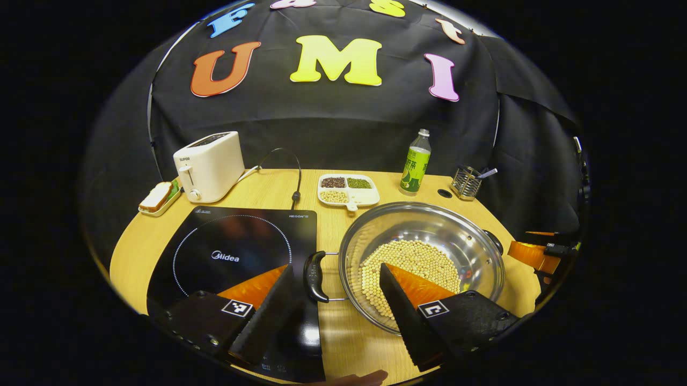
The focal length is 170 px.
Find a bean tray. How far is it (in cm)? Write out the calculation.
Pixel: (349, 190)
Endpoints: (317, 192), (378, 192)
Size in the image = 378 − 317 = 61 px
True size ≈ 15.0 cm
Depth = focal length × true size ÷ size in the image = 170 × 15.0 ÷ 61 = 41.8 cm
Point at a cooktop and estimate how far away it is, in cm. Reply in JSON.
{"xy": [236, 252], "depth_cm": 19.3}
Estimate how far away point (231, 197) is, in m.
0.376
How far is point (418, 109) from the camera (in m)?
0.545
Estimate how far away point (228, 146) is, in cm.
36.7
